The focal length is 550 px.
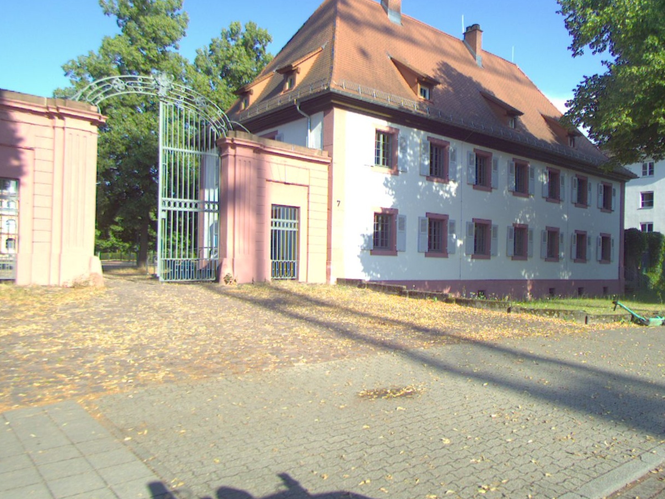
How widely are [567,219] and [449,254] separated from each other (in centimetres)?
985

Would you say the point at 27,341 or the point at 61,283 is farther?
the point at 61,283

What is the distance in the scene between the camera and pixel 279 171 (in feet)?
58.6

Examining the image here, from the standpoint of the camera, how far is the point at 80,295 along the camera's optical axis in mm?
12277

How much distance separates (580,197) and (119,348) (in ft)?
94.6

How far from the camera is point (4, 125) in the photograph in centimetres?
1320

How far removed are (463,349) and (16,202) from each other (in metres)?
11.2

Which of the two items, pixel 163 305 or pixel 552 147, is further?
pixel 552 147

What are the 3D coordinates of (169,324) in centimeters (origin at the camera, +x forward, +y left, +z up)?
(929, 273, -122)

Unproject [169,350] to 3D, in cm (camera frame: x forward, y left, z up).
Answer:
(738, 218, -130)

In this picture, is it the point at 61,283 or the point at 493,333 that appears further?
the point at 61,283

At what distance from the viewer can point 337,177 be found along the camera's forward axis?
62.3 feet

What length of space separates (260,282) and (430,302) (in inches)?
206

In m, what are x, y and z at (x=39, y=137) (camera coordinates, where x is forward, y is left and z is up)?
(13.66, 7.12, 2.61)

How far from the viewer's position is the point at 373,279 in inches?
787

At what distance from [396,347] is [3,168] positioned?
34.7 ft

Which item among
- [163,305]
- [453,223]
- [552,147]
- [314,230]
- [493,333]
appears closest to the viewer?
[493,333]

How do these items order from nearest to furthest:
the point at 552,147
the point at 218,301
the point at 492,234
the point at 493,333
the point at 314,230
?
the point at 493,333 < the point at 218,301 < the point at 314,230 < the point at 492,234 < the point at 552,147

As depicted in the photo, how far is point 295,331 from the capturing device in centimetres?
903

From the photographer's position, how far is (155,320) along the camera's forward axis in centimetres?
973

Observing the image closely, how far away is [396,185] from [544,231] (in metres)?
10.6

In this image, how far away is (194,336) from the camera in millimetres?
8461

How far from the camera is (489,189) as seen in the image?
80.4 ft
